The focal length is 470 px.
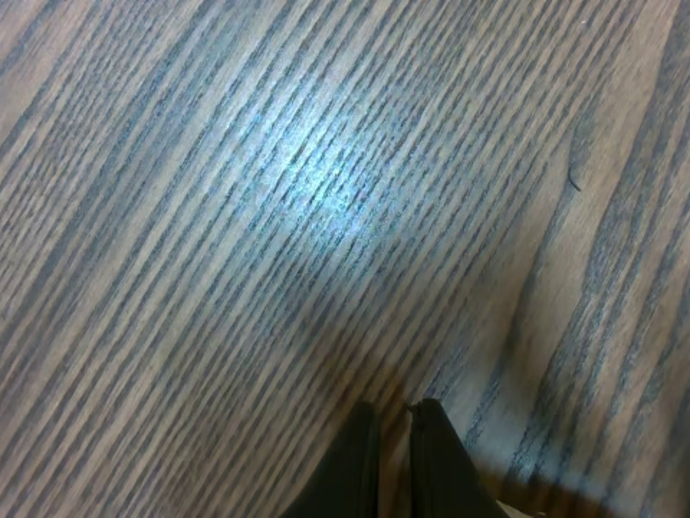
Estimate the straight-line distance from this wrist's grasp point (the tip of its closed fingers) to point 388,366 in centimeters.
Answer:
1.5

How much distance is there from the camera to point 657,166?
10.1cm

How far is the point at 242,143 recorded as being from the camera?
0.110 m

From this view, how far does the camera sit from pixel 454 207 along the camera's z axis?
0.105m

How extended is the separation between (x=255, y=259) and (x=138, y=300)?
0.092ft

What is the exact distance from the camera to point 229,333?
0.109m

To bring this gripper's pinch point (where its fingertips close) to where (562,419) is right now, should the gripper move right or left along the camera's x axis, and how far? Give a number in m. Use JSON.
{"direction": "right", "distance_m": 0.042}

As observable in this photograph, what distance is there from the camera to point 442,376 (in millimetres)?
105

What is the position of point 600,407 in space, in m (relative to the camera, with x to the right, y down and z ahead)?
(0.059, 0.034, 0.102)

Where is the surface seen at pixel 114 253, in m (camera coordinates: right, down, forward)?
(-0.052, -0.001, 0.112)

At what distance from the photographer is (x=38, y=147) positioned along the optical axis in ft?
0.373

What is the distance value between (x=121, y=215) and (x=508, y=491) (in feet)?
0.357

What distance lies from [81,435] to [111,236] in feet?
0.150

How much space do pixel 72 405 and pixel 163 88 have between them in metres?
0.075

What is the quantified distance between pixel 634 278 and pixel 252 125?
95 mm

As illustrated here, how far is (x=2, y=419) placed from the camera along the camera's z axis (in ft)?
0.371

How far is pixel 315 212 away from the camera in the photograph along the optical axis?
0.355ft

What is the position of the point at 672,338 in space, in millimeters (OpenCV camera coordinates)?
(76, 18, 100)

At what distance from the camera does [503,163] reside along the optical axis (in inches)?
4.12

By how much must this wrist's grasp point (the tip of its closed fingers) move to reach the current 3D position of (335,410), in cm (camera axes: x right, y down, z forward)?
(-1.0, 0.1, 1.2)

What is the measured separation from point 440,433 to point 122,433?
0.076 metres

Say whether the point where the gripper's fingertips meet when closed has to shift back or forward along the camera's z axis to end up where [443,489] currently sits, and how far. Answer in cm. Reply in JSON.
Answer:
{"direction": "back", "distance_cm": 3.5}
